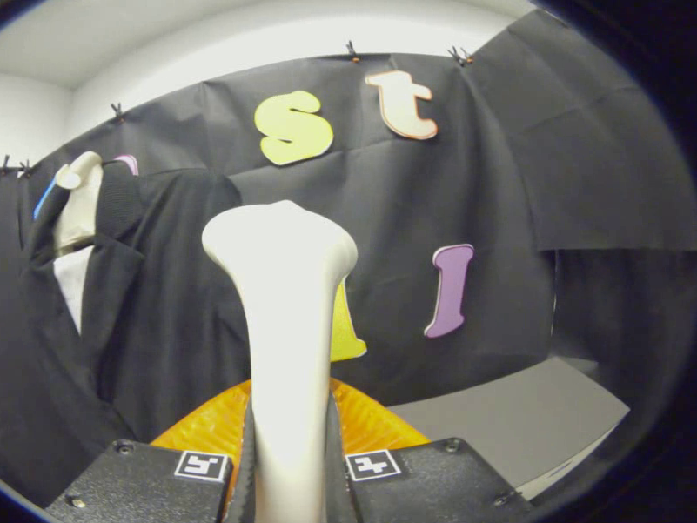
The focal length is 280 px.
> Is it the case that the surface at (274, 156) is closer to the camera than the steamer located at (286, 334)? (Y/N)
N.
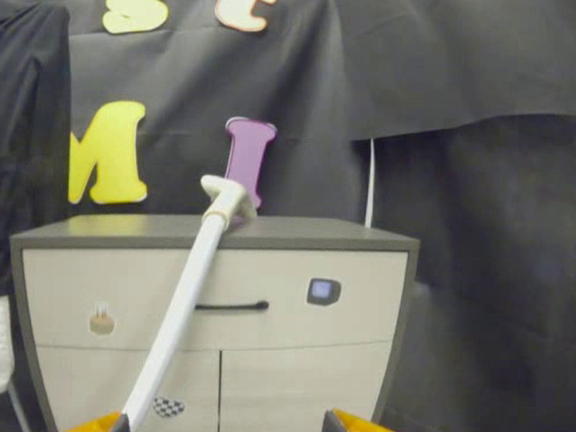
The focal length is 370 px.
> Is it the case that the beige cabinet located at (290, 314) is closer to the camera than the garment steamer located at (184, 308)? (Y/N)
N.
